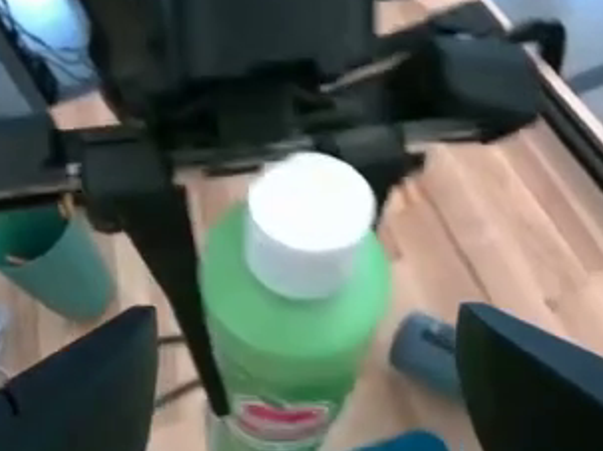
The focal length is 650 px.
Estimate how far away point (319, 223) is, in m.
0.133
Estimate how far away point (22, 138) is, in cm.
17.7
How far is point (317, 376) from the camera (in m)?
0.160
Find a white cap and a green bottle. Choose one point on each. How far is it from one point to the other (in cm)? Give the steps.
White cap: pixel (311, 199), depth ≈ 13.6 cm
Green bottle: pixel (293, 269), depth ≈ 13.6 cm
Offset across the image ≈ 1.5 cm
Depth offset = 13.6 − 13.6 = 0.0 cm
Distance = √(offset across the image² + depth offset²) = √(1.5² + 0.0²) = 1.5 cm
